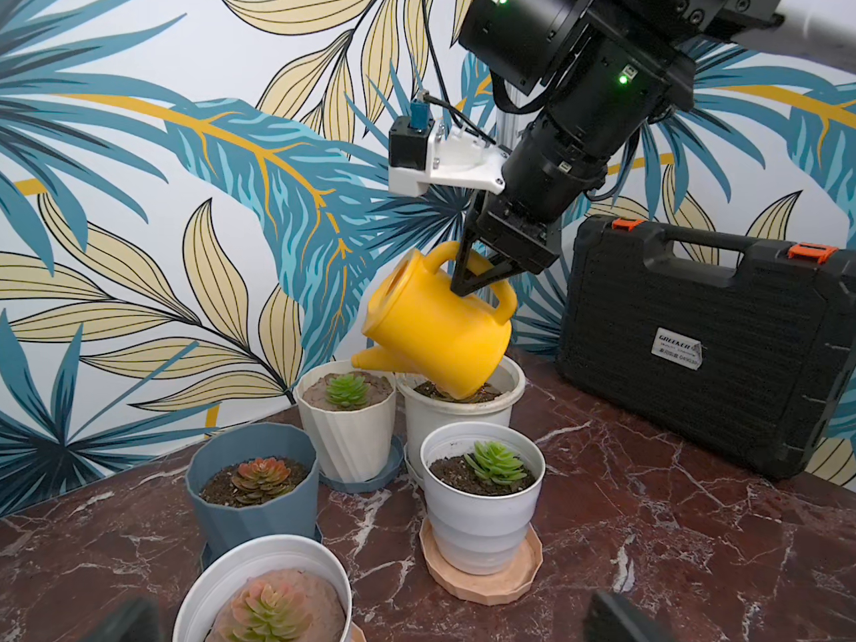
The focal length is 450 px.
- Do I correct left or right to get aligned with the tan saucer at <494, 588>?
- right
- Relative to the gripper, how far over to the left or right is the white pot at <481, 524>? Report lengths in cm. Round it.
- right: 11 cm
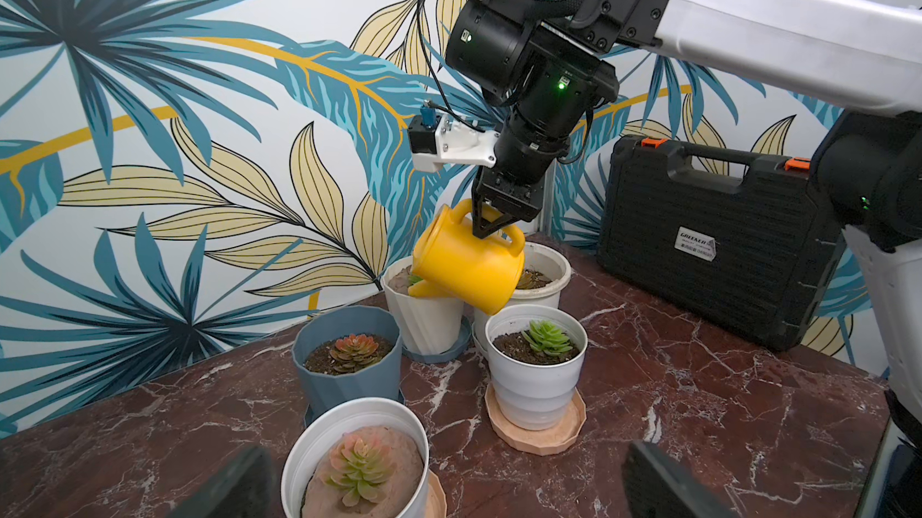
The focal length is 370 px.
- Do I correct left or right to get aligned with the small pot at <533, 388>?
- right
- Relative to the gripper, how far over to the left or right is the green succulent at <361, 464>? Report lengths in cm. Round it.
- left: 8 cm
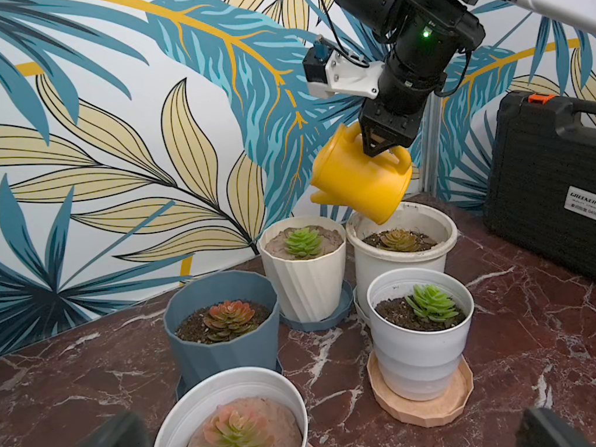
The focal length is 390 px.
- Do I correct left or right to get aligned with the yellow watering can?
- right
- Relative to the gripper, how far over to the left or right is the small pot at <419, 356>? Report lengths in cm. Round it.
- right: 10 cm
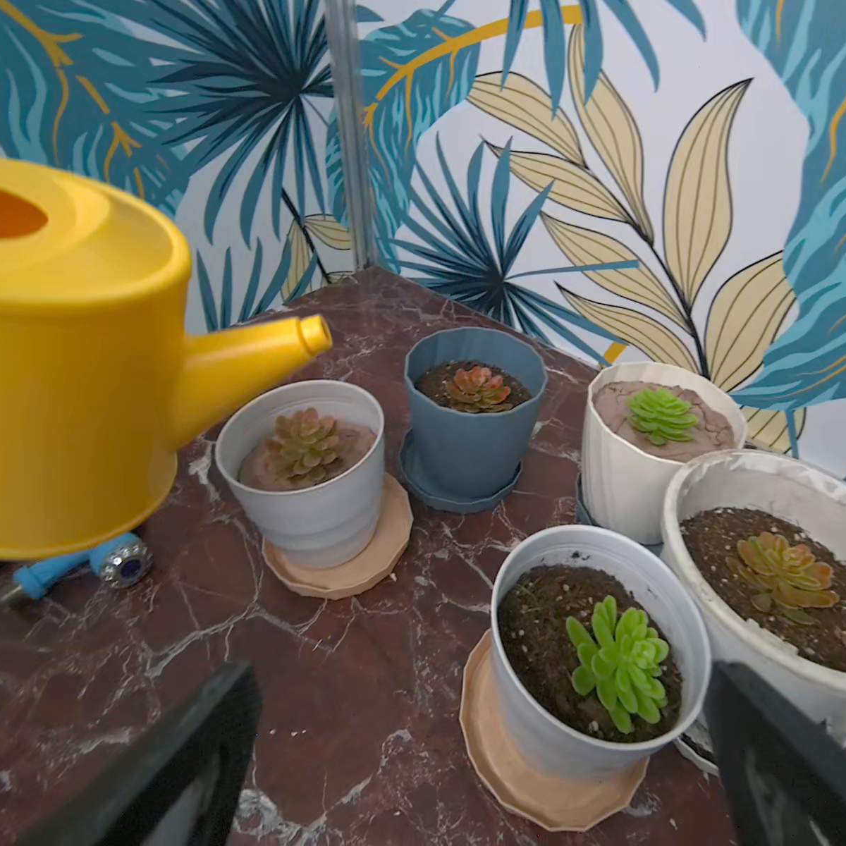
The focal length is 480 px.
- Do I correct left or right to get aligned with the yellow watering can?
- left
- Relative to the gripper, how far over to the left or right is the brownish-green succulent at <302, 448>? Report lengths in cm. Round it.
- left: 14 cm
